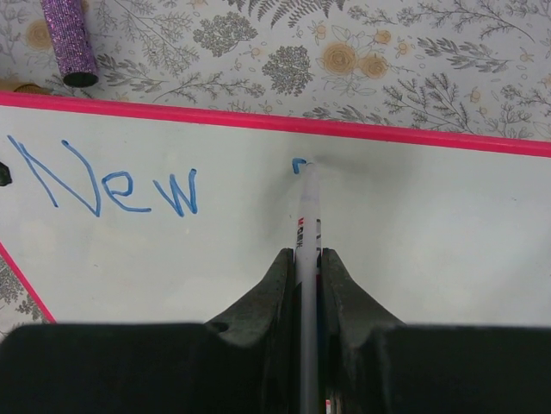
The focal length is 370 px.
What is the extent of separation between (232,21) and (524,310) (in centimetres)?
42.1

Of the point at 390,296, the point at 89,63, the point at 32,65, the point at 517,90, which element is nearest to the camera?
the point at 390,296

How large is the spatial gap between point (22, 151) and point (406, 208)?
208mm

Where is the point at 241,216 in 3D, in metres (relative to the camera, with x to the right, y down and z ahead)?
(-0.019, 0.005, 0.216)

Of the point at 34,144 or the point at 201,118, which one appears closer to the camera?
the point at 201,118

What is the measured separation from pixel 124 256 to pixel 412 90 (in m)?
0.34

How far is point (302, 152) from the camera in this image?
0.18m

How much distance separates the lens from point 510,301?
0.23 meters

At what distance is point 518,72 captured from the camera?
0.40 m

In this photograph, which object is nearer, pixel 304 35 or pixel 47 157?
pixel 47 157

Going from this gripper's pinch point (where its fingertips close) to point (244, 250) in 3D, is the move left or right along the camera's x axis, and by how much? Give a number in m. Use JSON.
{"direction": "left", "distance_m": 0.032}

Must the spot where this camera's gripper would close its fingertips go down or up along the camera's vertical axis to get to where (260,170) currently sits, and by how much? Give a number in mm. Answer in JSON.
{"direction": "up", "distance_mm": 39}

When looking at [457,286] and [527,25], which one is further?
[527,25]

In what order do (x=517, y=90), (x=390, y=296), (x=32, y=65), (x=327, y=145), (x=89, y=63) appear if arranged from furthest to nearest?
(x=32, y=65) → (x=89, y=63) → (x=517, y=90) → (x=390, y=296) → (x=327, y=145)

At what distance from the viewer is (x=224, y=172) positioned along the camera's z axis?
0.20 metres

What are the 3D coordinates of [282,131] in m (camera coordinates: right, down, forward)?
(0.004, -0.035, 0.176)

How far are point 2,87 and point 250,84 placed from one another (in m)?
0.27

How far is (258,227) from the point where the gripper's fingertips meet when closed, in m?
0.07

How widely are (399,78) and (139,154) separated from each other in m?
0.33

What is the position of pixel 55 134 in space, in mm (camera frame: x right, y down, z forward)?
(-112, -37, 200)

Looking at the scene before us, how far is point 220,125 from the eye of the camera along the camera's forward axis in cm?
18.0

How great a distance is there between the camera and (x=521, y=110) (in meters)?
0.39

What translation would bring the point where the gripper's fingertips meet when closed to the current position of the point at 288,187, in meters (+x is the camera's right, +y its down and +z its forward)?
(-0.006, -0.030, 0.048)

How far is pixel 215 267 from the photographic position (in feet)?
0.82

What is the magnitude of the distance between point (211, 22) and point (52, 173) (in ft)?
1.02

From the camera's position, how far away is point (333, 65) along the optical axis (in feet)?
1.40

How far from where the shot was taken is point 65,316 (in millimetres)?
319
